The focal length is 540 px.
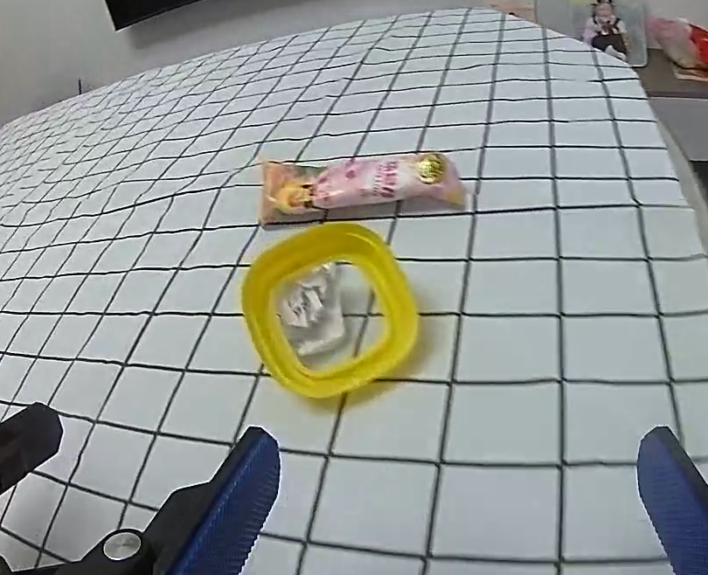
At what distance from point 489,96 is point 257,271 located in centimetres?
26.8

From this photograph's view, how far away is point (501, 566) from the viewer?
0.160 metres

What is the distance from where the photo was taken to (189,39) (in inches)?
59.98

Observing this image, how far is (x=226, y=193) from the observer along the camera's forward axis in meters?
0.388

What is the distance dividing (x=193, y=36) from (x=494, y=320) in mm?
1617

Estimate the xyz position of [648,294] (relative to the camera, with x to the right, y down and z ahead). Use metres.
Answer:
(0.136, 0.003, 0.224)

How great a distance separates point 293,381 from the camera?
229mm

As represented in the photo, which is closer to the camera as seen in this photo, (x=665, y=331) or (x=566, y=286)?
(x=665, y=331)

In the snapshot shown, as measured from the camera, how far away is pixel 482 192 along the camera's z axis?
12.26 inches

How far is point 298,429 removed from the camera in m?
0.226

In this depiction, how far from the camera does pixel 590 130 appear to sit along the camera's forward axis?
0.337m

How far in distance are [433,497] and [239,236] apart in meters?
0.218

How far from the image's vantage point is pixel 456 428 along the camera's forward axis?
206 millimetres

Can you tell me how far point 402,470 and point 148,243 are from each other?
0.864 ft

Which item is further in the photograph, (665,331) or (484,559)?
(665,331)

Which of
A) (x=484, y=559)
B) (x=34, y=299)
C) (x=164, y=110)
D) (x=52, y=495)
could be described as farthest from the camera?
(x=164, y=110)

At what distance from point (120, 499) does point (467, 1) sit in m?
1.388

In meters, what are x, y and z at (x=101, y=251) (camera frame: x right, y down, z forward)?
(-0.200, -0.029, 0.389)

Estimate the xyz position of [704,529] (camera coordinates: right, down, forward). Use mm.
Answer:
(57, 41, 69)

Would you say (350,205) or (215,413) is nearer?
(215,413)

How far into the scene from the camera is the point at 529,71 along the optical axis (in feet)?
1.395

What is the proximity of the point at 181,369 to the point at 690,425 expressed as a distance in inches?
9.50

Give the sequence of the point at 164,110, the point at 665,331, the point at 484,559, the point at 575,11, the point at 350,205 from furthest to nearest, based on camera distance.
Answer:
the point at 575,11
the point at 164,110
the point at 350,205
the point at 665,331
the point at 484,559
